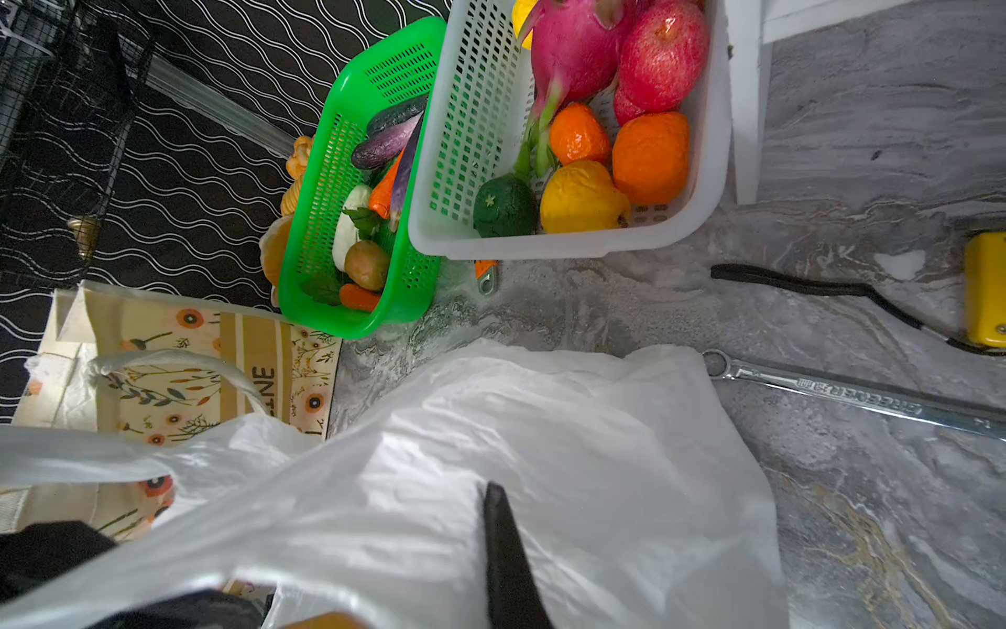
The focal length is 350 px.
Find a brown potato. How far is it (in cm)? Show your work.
Pixel: (368, 263)
Edges: (362, 287), (371, 241)
Apparent size = sqrt((371 - 362)**2 + (287 - 241)**2) = 47 px
Actual size ~ 6.1 cm
Depth = focal length * actual size / apparent size = 350 * 6.1 / 47 = 45.4 cm
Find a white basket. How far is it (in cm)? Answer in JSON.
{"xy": [483, 88], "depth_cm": 40.1}
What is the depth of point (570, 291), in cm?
34.8
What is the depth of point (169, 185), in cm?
61.1
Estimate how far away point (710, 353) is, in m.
0.268
